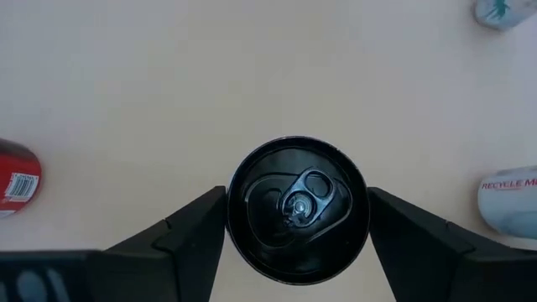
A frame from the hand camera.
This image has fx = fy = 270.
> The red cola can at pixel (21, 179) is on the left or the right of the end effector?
left
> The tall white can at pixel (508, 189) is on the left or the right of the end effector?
right
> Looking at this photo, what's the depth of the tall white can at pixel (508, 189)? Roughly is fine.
24 cm
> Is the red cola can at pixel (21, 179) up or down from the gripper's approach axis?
down
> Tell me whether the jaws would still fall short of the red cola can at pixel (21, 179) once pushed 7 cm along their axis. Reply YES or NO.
YES
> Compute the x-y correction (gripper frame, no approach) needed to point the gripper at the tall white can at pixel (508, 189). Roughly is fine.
right: 21 cm; down: 6 cm
